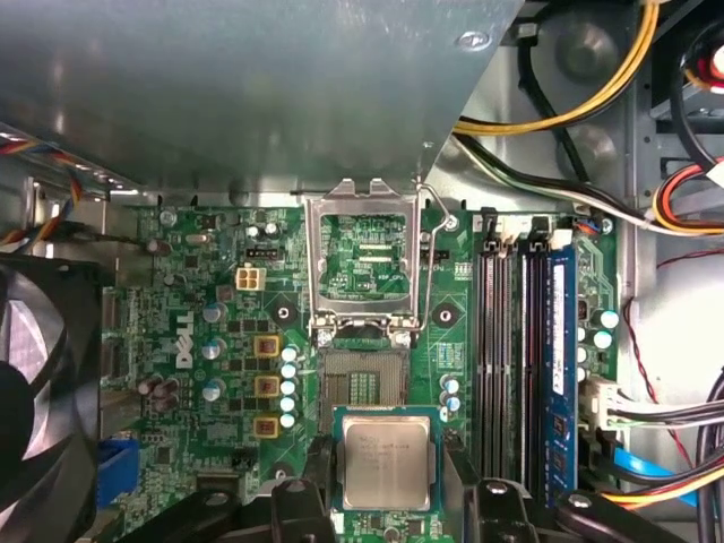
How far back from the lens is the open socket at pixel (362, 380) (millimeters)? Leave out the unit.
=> 207
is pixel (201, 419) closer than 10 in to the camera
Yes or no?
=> Yes.
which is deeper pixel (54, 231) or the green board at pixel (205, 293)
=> green board at pixel (205, 293)
